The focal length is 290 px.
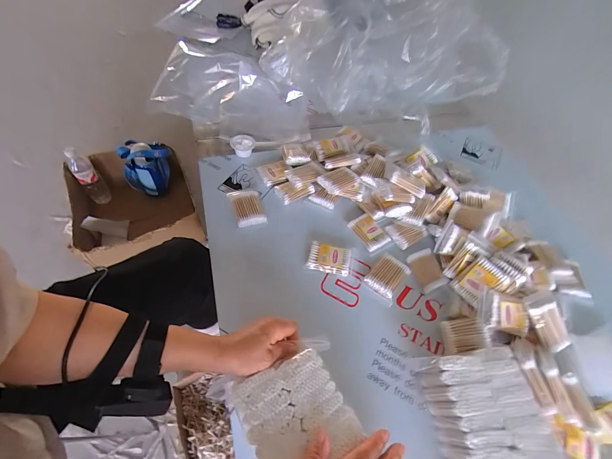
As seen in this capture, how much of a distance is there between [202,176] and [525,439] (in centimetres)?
67.0

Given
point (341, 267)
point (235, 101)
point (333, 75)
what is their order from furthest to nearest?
point (235, 101)
point (333, 75)
point (341, 267)

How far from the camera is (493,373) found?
1.248 feet

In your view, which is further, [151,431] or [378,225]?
[151,431]

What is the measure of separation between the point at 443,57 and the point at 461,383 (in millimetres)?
659

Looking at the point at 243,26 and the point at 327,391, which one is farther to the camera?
the point at 243,26

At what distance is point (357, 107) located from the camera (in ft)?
2.44

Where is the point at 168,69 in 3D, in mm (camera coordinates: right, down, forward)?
(-347, -406, 730)

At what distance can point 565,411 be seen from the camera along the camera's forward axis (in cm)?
39.5

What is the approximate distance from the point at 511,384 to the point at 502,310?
120mm

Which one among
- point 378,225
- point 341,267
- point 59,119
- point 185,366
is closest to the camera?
point 185,366

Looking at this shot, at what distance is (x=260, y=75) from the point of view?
2.505ft

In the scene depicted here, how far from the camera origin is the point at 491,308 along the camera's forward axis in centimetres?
45.8

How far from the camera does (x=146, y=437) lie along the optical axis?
70.1cm

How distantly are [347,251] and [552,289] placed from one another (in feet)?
1.24

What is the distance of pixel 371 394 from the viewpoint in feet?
1.37

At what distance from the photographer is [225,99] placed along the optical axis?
2.461 feet

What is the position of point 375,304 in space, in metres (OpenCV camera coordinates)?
(0.119, 0.128, 0.494)

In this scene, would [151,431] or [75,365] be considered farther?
[151,431]

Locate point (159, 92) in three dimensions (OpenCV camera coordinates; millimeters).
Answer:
(-364, -341, 720)

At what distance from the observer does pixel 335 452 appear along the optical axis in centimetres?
31.7

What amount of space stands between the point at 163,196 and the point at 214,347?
0.91 meters

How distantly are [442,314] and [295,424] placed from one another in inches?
12.14
